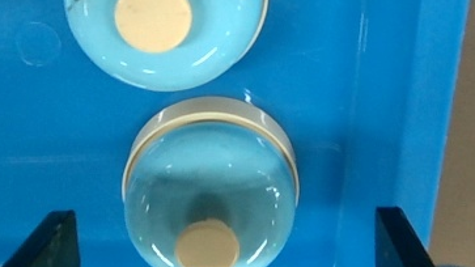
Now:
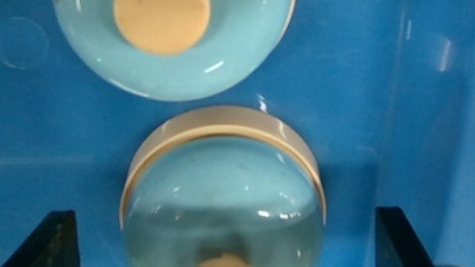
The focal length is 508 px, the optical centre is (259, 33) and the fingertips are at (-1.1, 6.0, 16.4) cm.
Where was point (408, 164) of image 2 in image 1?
[369, 145]
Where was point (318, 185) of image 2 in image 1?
[292, 164]
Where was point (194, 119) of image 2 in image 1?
[185, 108]
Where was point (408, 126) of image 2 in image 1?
[368, 113]
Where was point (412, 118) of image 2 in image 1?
[371, 106]
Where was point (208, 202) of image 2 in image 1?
[195, 177]
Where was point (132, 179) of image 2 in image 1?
[133, 159]
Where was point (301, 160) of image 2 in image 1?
[277, 143]
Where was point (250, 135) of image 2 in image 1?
[233, 121]
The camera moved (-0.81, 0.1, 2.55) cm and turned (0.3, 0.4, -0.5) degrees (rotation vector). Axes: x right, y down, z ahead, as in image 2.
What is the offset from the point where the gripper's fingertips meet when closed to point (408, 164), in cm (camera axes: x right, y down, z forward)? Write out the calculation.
Same point in image 1: (369, 145)
Lens distortion: small
Without the rotation = (369, 145) rotated by (-0.3, -0.4, 0.5) degrees = (364, 149)
Parallax in x = 364 - 408 = -44 px
Pixels from centre = 364 - 259 = 105 px
Depth = (focal length * move right - pixels from centre * move ahead) / parallax = (508 * (-0.81) - 105 * 2.55) / (-44) = (-411.48 - 267.75) / (-44) = -679.23 / (-44) = 15.4 cm
Right of the camera = (x - centre x) * depth / focal length = (408 - 259) * 15.4 / 508 = 4.5 cm
Down from the camera = (y - centre y) * depth / focal length = (164 - 33) * 15.4 / 508 = 4.0 cm
From the fingertips = (right, down, depth) - fingertips = (4.5, 4.0, 15.4) - (-1.1, 6.0, 16.4) = (5.6, -2.0, -1.0) cm
Is that point where the fingertips would close? no
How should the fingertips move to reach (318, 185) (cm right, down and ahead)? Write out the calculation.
Same point in image 1: (292, 164)
Lens distortion: small
Without the rotation = (292, 164) rotated by (-0.3, -0.4, 0.5) degrees = (287, 167)
Parallax in x = 287 - 318 = -31 px
Pixels from centre = 287 - 259 = 28 px
Depth = (focal length * move right - pixels from centre * move ahead) / parallax = (508 * (-0.81) - 28 * 2.55) / (-31) = (-411.48 - 71.4) / (-31) = -482.88 / (-31) = 15.6 cm
Right of the camera = (x - centre x) * depth / focal length = (318 - 259) * 15.6 / 508 = 1.8 cm
Down from the camera = (y - centre y) * depth / focal length = (185 - 33) * 15.6 / 508 = 4.7 cm
From the fingertips = (right, down, depth) - fingertips = (1.8, 4.7, 15.6) - (-1.1, 6.0, 16.4) = (2.9, -1.3, -0.8) cm
Is that point where the fingertips would close? maybe
